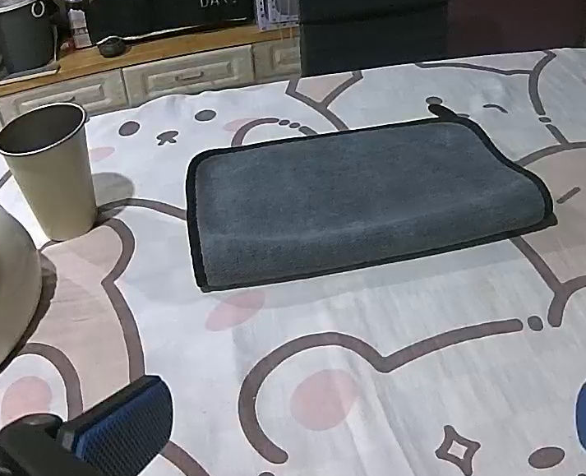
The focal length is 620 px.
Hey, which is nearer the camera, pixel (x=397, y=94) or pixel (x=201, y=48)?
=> pixel (x=397, y=94)
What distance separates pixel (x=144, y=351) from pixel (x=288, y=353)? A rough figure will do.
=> about 10 centimetres
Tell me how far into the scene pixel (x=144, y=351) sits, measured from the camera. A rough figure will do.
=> about 43 centimetres
